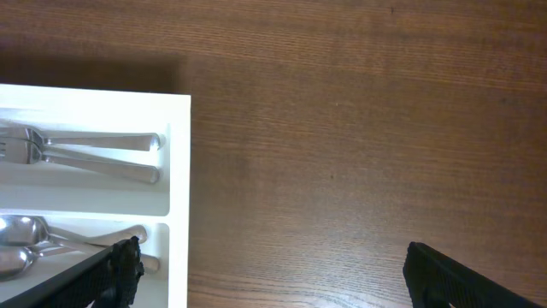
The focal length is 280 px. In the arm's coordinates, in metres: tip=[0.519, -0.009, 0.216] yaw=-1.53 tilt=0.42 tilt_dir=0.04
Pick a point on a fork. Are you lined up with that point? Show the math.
Fork: at (20, 151)
Going straight down, the gripper lands at: (271, 182)
Offset right in the image: about -0.277 m
Offset up in the image: about 0.035 m
Image right, in the arm's axes = (cos(yaw), sin(yaw)) = (cos(-1.53), sin(-1.53)) = (0.041, -0.999)
Image up, in the arm's axes = (-sin(yaw), cos(yaw)) = (0.999, 0.041)
Move = offset right * image right + offset up * image up = -0.277 * (0.041, -0.999) + 0.035 * (0.999, 0.041) = (0.024, 0.278) m
New position = tip + move = (0.519, -0.009) + (0.024, 0.278) = (0.543, 0.269) m
Length of the move = sqrt(0.024^2 + 0.278^2) = 0.279 m
Lined up (within 0.02 m)? 0.279 >= 0.02, so no
